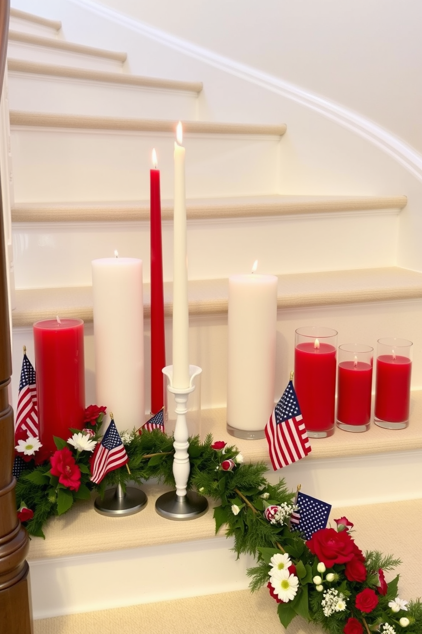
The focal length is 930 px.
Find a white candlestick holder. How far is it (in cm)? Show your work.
Location: (181, 459)
Edges: (180, 520), (189, 365)
Span in the image = sqrt((189 - 180)**2 + (520 - 365)**2) = 155 px
Physical span ~ 22.0 cm
Distance = focal length * physical span / span in the image = 930 * 22.0 / 155 = 132.0 cm
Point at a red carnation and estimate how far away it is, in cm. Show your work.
Location: (332, 546)
Edges: (306, 541), (353, 551)
Span in the image = sqrt((353 - 306)**2 + (551 - 541)**2) = 48 px
Physical span ~ 6.2 cm
Distance = focal length * physical span / span in the image = 930 * 6.2 / 48 = 120.1 cm
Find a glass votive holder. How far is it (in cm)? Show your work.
Location: (316, 378)
Edges: (314, 326), (319, 437)
Span in the image = sqrt((319 - 314)**2 + (437 - 326)**2) = 111 px
Physical span ~ 17.5 cm
Distance = focal length * physical span / span in the image = 930 * 17.5 / 111 = 146.6 cm
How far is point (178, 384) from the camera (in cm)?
125.8
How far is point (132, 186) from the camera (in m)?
1.93
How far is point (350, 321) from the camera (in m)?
1.64
